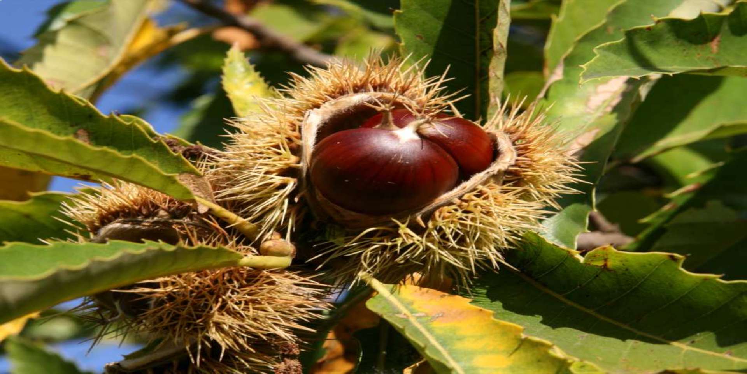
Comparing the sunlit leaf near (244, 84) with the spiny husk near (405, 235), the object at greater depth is the sunlit leaf.
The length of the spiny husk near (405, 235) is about 8 centimetres.
